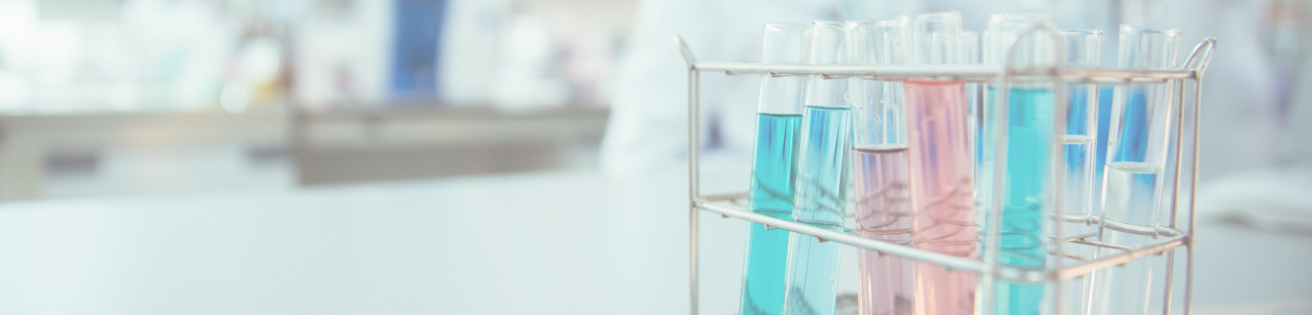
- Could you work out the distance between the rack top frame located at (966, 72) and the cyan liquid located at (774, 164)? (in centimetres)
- about 10.9cm
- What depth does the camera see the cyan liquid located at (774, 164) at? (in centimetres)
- about 38.6cm
